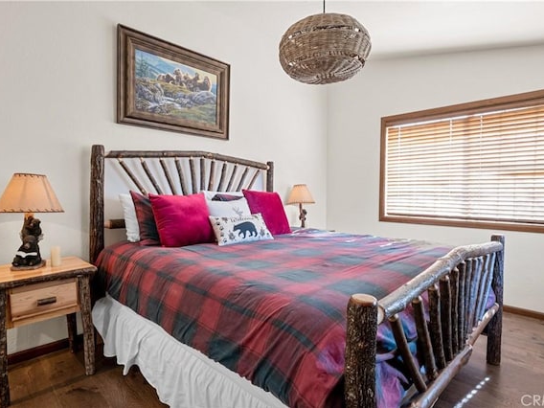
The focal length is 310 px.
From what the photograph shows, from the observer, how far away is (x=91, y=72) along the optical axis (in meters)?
2.31

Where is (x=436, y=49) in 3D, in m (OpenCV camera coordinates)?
(1.69, -1.59, 3.15)

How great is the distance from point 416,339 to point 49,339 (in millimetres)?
2357

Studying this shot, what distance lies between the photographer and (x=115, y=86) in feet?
7.97

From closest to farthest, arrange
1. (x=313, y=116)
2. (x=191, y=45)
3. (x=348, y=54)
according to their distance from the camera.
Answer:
(x=348, y=54) → (x=191, y=45) → (x=313, y=116)

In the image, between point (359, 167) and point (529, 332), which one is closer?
point (529, 332)

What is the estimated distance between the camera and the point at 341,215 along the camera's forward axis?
422cm

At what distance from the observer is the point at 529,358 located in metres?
2.06

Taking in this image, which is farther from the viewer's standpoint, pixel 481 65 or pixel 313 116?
pixel 313 116

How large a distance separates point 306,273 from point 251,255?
0.52 meters

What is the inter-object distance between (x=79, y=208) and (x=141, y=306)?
1013mm

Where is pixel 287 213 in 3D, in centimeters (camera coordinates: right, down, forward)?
(21, 12, 398)

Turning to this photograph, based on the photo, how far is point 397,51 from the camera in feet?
10.9

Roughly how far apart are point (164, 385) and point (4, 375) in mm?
841

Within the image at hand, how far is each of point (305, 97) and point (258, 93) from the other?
0.83 metres

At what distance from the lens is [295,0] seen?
2623mm

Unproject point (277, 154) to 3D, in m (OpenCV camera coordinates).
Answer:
(0.07, -0.59, 3.73)

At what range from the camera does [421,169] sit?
3552mm

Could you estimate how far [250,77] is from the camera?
3.39 metres

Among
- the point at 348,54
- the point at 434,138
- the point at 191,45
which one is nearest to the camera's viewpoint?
the point at 348,54

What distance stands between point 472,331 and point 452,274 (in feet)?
1.80

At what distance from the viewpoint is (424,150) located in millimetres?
3517

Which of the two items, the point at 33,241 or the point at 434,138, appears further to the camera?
the point at 434,138
